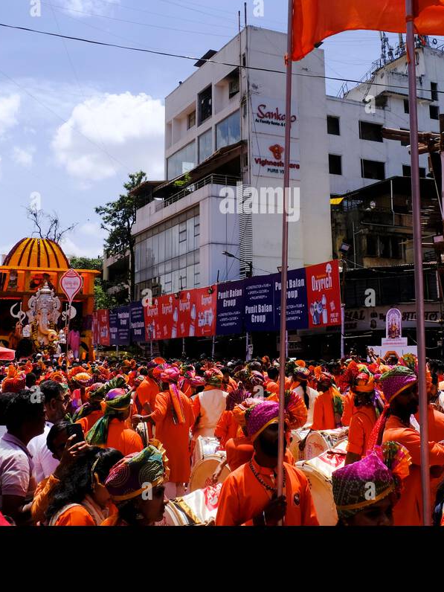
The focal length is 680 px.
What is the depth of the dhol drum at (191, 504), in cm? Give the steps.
Edges: (160, 523), (222, 484)
Actual size ≈ 47.3 cm
Size in pixels = sqrt((222 - 160)^2 + (523 - 484)^2) = 73 px
Distance = focal length * actual size / size in pixels = 680 * 47.3 / 73 = 440.6 cm
